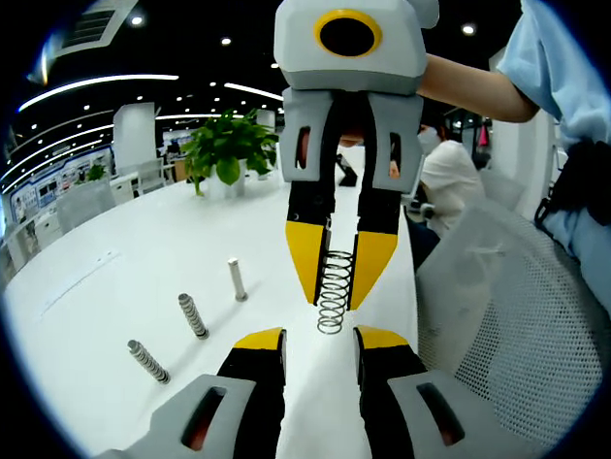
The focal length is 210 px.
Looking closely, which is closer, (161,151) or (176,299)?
(176,299)

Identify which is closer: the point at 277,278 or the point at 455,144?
the point at 277,278

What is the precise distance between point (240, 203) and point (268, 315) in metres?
0.463

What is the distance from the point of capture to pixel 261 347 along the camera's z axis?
0.265 ft

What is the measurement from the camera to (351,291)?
0.346 feet

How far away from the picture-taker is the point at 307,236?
0.357ft

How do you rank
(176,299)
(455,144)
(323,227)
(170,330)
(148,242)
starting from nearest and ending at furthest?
(323,227) < (170,330) < (176,299) < (148,242) < (455,144)

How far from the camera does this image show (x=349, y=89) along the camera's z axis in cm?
9.8

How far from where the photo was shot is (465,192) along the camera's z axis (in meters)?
0.658

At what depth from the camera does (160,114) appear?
4065 mm

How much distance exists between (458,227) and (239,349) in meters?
0.305

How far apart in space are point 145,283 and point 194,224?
0.783ft

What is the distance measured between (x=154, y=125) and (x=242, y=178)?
17.616 ft

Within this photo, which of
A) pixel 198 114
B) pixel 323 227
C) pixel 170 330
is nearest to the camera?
pixel 323 227

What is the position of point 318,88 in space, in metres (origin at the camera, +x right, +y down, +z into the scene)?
(0.007, -0.084, 0.102)

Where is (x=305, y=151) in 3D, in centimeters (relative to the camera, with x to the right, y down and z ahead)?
(0.0, -4.5, 11.2)

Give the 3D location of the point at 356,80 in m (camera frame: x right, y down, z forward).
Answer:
(0.026, -0.081, 0.087)

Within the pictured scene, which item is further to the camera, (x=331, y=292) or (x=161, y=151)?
(x=161, y=151)

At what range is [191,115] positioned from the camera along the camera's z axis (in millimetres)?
4790

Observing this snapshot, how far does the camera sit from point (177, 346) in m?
0.169

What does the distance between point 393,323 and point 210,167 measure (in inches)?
25.24

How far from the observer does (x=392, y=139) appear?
9.9 cm

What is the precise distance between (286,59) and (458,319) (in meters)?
0.279
